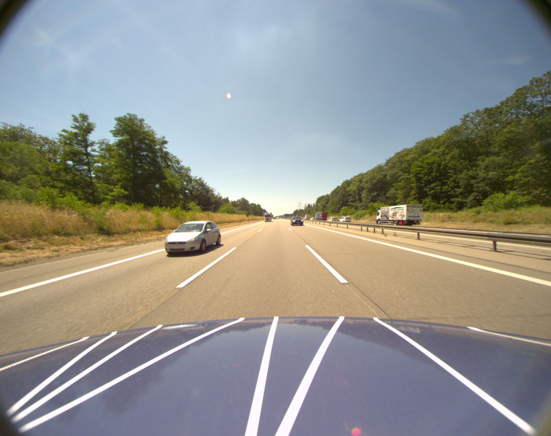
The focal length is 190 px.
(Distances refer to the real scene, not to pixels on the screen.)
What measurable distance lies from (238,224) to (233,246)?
37186 mm

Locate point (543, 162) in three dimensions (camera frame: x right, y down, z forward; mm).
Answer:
(43002, -9263, 31223)

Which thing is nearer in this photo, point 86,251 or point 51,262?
point 51,262

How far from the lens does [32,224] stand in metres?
10.2

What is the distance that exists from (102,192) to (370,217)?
66.3 meters

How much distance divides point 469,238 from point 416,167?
5941cm

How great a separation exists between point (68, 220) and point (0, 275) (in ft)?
22.4

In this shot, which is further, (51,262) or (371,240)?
(371,240)

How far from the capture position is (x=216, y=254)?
9195 millimetres

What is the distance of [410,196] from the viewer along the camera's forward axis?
2548 inches

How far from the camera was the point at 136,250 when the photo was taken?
1137 centimetres

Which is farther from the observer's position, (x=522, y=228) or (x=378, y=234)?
(x=522, y=228)

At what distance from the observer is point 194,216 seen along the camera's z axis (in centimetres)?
2942

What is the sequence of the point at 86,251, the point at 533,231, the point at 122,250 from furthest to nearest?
the point at 533,231 → the point at 122,250 → the point at 86,251

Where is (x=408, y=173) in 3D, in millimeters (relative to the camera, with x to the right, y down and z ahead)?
(41139, -14384, 60273)

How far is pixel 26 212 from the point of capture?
10368 millimetres

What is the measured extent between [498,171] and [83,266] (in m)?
58.8

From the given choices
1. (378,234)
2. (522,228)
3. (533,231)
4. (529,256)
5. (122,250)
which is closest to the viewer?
(529,256)

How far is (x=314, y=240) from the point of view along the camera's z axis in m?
13.3

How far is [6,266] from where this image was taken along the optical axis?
7.27 meters

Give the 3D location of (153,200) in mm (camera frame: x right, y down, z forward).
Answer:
(-21299, -3464, 33501)

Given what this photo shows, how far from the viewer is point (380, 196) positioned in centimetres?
7818

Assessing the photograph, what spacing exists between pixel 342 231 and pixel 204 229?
14.9m
